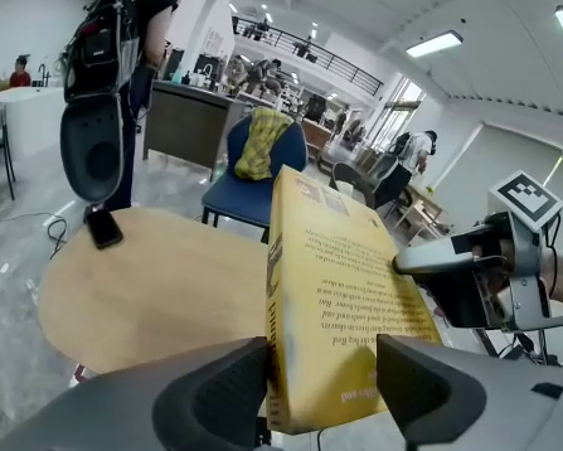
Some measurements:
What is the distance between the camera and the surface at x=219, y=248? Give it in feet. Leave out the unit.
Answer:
1.9
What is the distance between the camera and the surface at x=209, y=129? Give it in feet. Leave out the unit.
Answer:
5.0
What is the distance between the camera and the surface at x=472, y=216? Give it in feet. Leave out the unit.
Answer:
6.3
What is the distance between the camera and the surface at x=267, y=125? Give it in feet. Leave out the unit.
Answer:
3.1
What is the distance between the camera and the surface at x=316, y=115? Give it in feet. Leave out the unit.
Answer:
13.4
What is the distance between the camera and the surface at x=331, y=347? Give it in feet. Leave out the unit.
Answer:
0.3
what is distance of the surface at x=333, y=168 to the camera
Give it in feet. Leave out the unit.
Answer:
4.2
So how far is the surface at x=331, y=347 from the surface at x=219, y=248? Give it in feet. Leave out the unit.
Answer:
1.8
